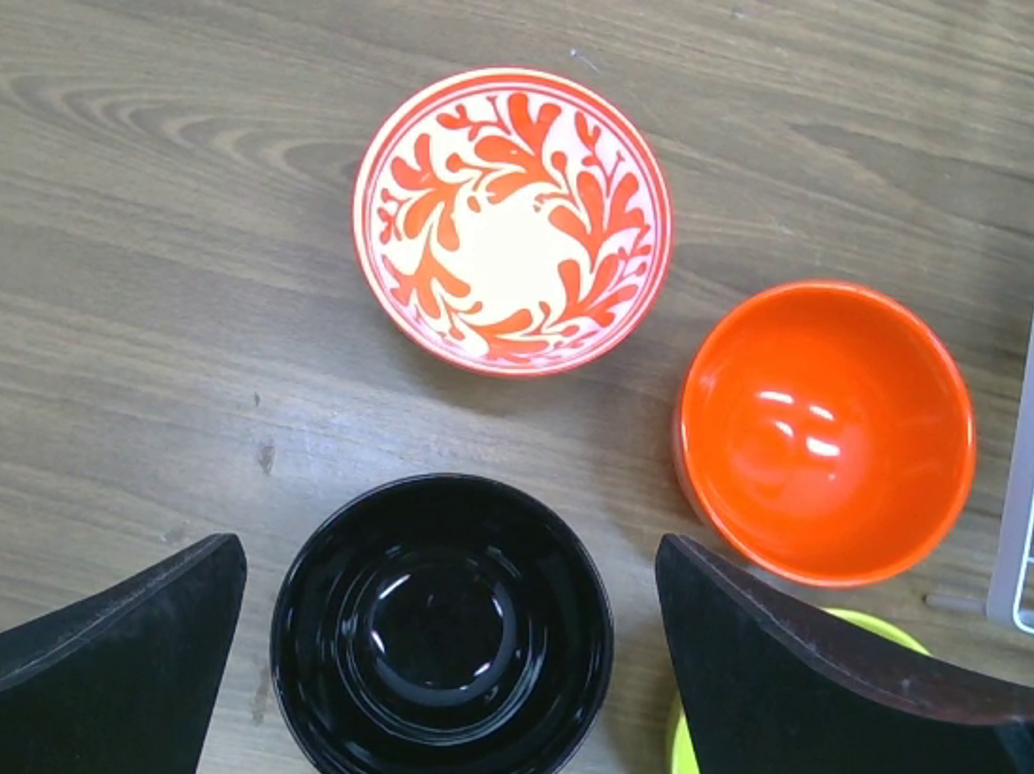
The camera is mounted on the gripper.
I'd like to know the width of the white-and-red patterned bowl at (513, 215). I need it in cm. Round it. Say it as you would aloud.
Eleven centimetres.
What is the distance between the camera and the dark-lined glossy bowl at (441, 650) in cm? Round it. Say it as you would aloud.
Twenty-eight centimetres.
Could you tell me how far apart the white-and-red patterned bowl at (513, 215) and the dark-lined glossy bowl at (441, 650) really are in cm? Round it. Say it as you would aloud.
Eighteen centimetres.
